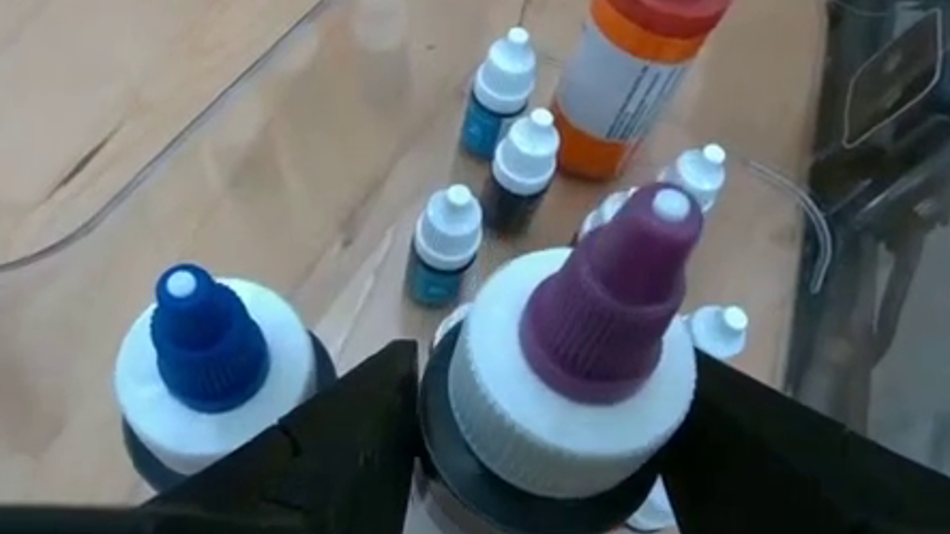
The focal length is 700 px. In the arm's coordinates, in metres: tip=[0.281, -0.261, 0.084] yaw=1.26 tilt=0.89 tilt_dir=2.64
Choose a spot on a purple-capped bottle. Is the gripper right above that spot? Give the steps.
Purple-capped bottle: pixel (582, 320)
Going straight down, the gripper lands at: (512, 370)
Error right in the image ≈ -0.006 m (as if seen from straight overhead; perspective puts the point's pixel right of the landing spot)
Error up in the image ≈ -0.010 m (as if seen from straight overhead; perspective puts the point's pixel above the landing spot)
Image right, in the arm's axes = (cos(yaw), sin(yaw)) = (cos(1.26), sin(1.26)) = (0.306, 0.952)
Image up, in the arm's axes = (-sin(yaw), cos(yaw)) = (-0.952, 0.306)
Move = error right · image right + error up · image up = -0.006 · (0.306, 0.952) + (-0.010) · (-0.952, 0.306) = (0.008, -0.009) m
Target = tip + move = (0.281, -0.261) + (0.008, -0.009) = (0.289, -0.270) m
Distance to move = √(0.008² + (-0.009)²) = 0.012 m
Lined up (within 0.02 m)? 0.012 < 0.02, so yes
